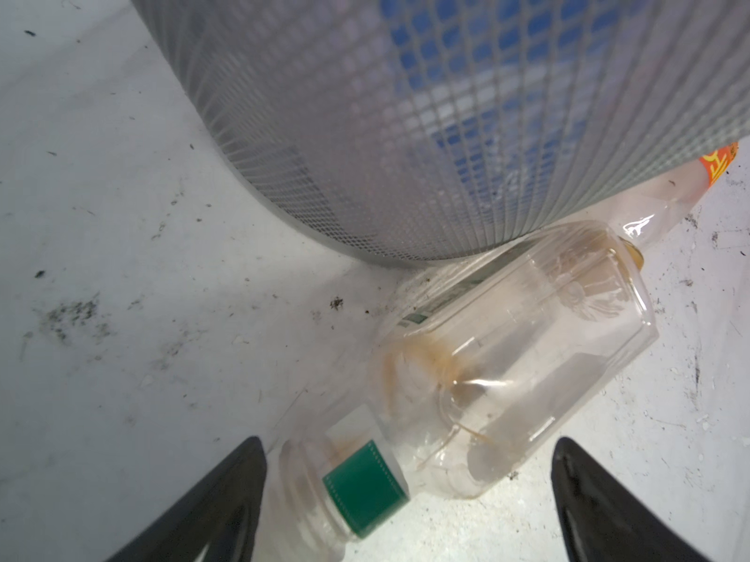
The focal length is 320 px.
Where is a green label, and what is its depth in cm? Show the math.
Pixel: (369, 496)
Endpoints: (346, 460), (384, 520)
Apparent span = √((384 − 346)² + (520 − 460)²) = 71 px
True span ≈ 2.2 cm
Depth = focal length × true span ÷ apparent span = 320 × 2.2 ÷ 71 = 9.9 cm
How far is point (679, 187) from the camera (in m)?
0.162
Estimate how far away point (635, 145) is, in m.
0.075
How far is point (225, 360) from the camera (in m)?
0.133
